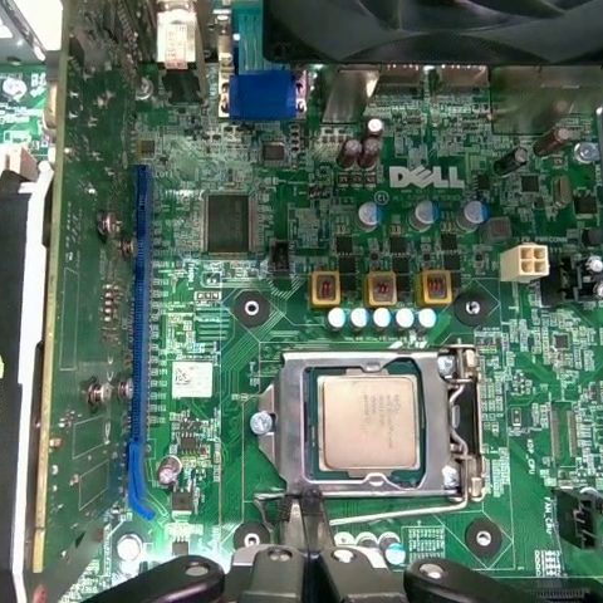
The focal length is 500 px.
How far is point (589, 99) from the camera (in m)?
0.17
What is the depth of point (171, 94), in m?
0.17
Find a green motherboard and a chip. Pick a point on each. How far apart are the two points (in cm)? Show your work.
Green motherboard: pixel (260, 219), depth ≈ 17.2 cm
Chip: pixel (229, 210), depth ≈ 17.0 cm
Offset in the image plane ≈ 1.1 cm
Depth offset = 17.2 - 17.0 = 0.2 cm
Total distance = √(offset in the image plane² + depth offset²) = √(1.1² + 0.2²) = 1.1 cm
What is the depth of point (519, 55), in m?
0.12
